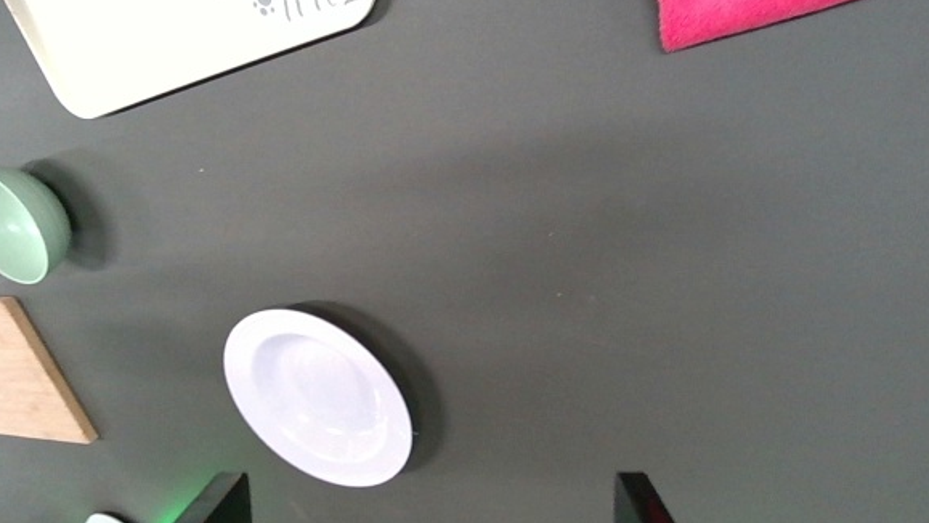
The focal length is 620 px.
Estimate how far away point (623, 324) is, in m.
0.493
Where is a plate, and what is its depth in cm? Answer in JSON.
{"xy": [316, 397], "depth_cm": 66.1}
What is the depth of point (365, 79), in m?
0.481
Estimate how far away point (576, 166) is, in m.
0.449
